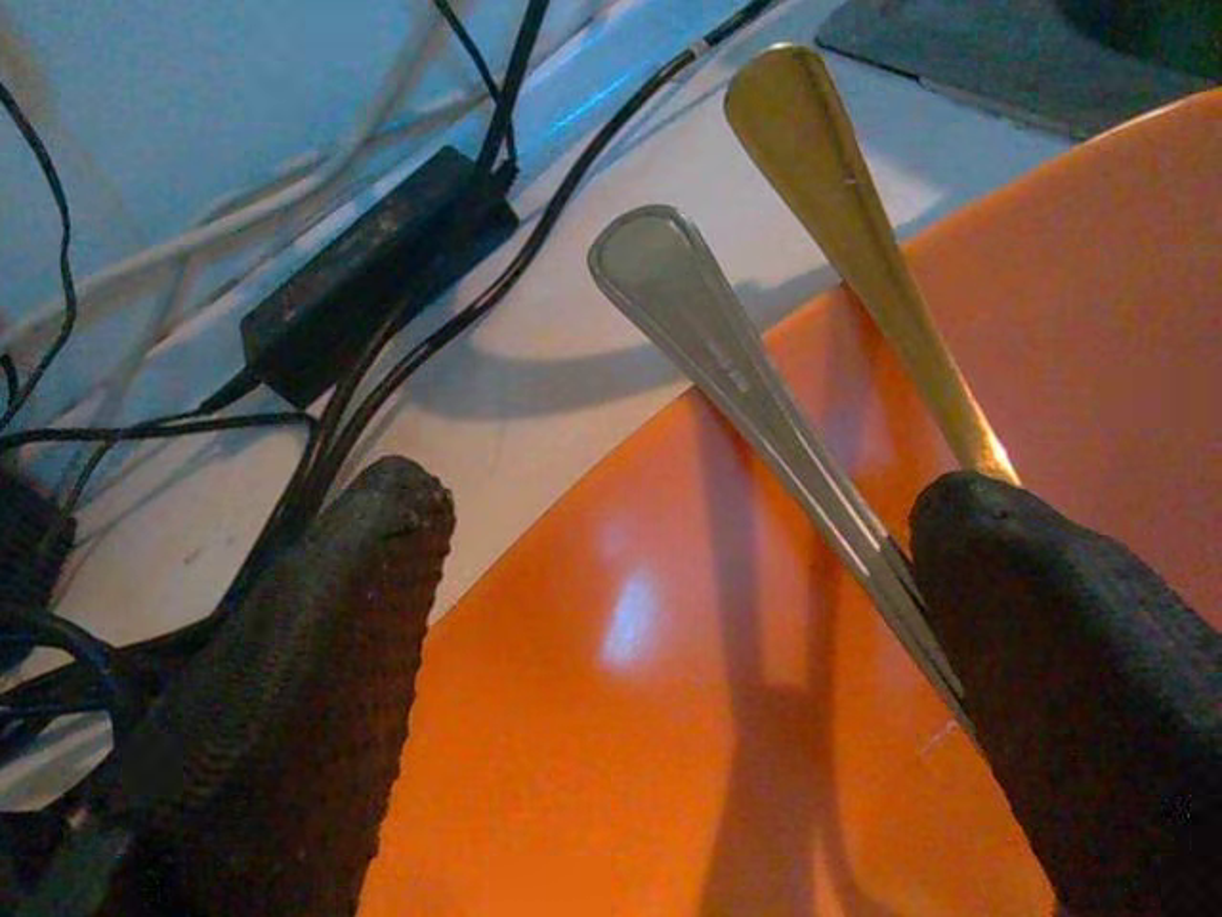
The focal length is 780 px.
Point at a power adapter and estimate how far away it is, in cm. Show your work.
Location: (440, 224)
Endpoints: (257, 377), (500, 171)
Size in pixels = sqrt((500 - 257)**2 + (377 - 171)**2) = 319 px
Physical size ~ 14.4 cm
Distance from the camera = focal length * physical size / size in pixels = 780 * 14.4 / 319 = 35.2 cm
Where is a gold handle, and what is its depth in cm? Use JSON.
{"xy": [787, 113], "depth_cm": 12.0}
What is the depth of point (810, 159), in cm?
11.9
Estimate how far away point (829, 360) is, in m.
0.122
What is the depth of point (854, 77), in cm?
30.4
